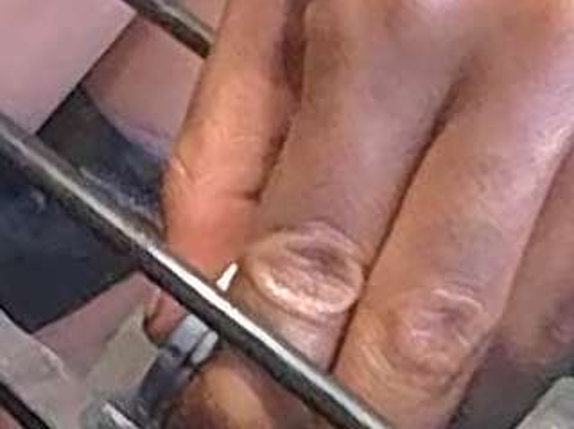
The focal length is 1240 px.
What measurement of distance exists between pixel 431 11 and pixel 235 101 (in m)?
0.049

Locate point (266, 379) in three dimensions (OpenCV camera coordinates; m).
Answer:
(-0.003, 0.025, 0.186)

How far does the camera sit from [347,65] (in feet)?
0.589

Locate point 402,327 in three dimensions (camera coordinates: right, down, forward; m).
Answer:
(0.017, 0.017, 0.184)

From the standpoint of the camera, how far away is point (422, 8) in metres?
0.173

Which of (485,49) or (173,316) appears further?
(173,316)

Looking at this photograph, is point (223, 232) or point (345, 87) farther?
point (223, 232)

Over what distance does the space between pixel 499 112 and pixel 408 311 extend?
3.2cm

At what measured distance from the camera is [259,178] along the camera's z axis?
21.2 centimetres

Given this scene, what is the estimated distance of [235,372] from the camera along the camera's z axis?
0.188m

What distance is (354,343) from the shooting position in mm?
188

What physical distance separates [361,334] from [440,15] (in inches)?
1.91

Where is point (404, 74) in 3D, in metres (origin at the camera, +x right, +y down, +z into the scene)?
(0.017, -0.020, 0.177)

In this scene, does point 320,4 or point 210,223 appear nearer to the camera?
point 320,4

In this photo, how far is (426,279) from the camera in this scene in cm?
18.2

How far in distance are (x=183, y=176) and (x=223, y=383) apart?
1.58 inches

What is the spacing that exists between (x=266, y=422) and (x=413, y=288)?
31mm

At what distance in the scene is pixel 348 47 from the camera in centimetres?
17.9

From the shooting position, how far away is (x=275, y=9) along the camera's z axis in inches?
8.24

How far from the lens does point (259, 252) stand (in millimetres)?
188
